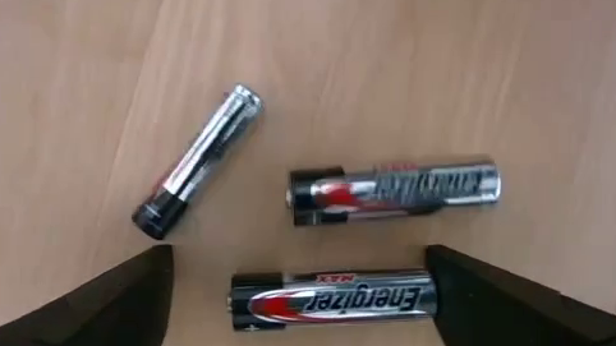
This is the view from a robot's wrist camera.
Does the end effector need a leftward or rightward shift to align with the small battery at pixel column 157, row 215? For the small battery at pixel column 157, row 215, it's left.
